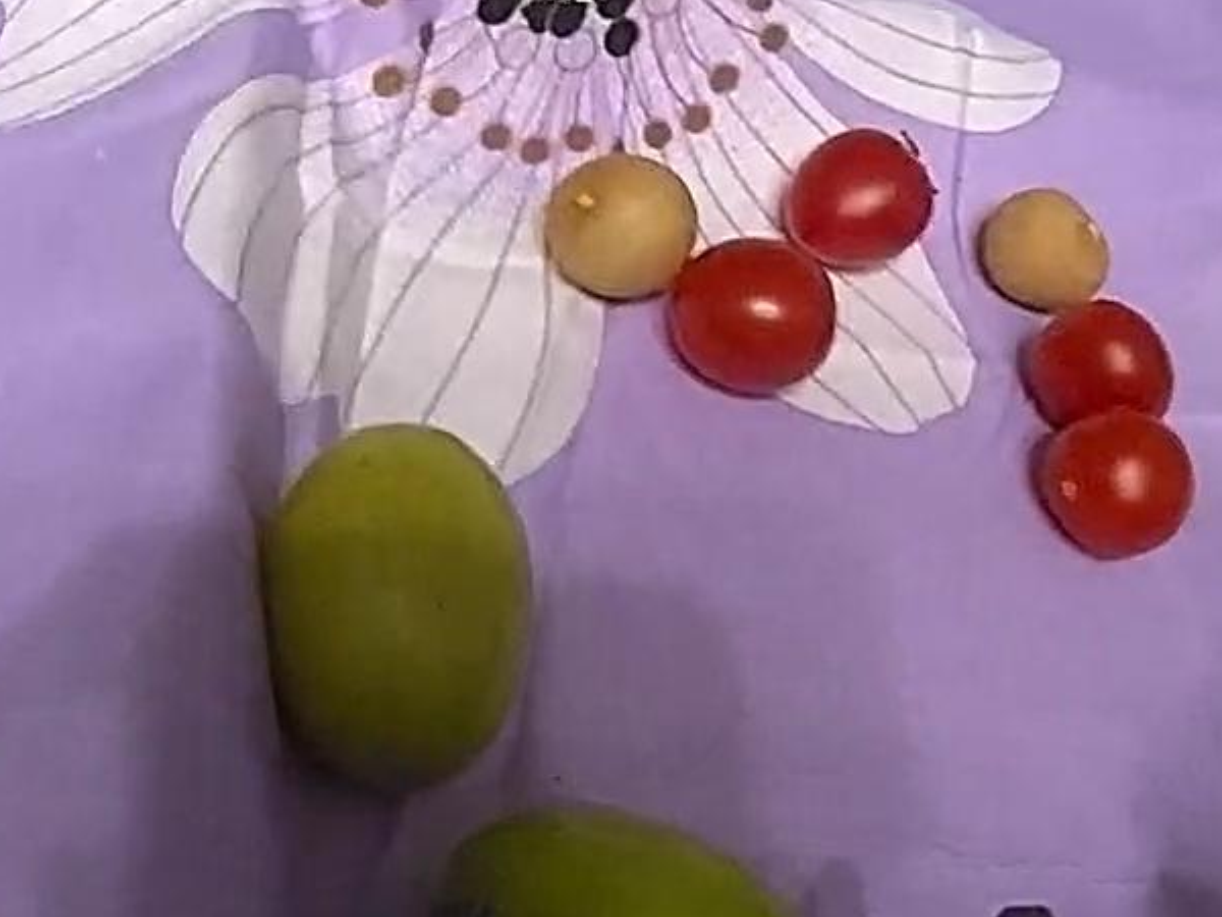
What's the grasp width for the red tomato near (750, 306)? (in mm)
29 millimetres
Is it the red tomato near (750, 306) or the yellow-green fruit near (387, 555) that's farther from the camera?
the red tomato
